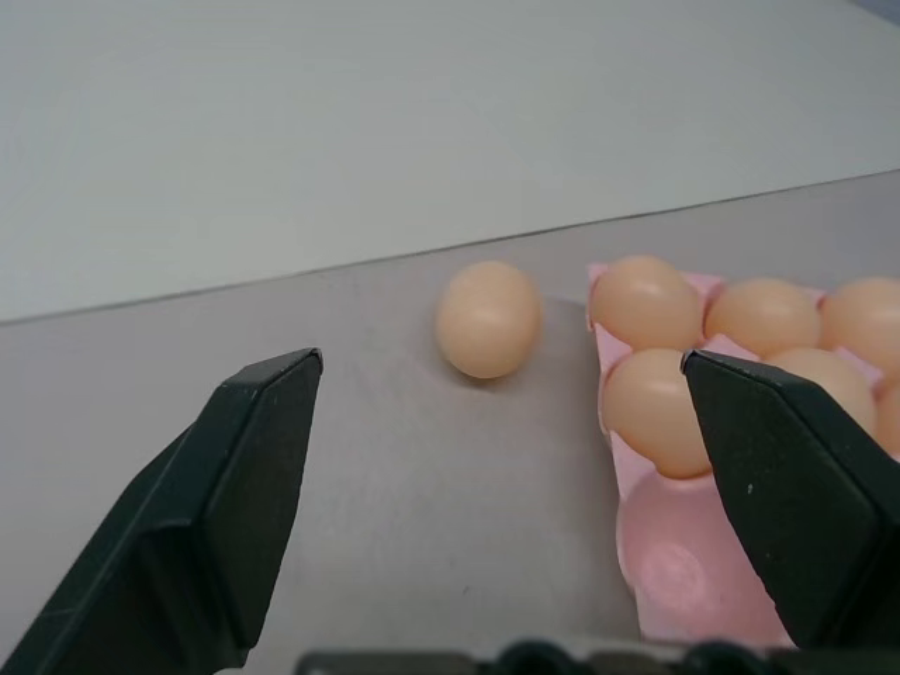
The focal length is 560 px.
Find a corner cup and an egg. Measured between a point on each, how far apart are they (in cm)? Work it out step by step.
Corner cup: at (677, 571), depth: about 15.8 cm
Egg: at (487, 319), depth: about 20.1 cm
Difference in the image plane: about 9.0 cm
Depth difference = 20.1 - 15.8 = 4.3 cm
Total distance = sqrt(difference in the image plane^2 + depth difference^2) = sqrt(9.0^2 + 4.3^2) = 10.0 cm
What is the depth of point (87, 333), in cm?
21.0
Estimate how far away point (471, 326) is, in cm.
20.3
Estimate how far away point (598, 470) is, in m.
0.195
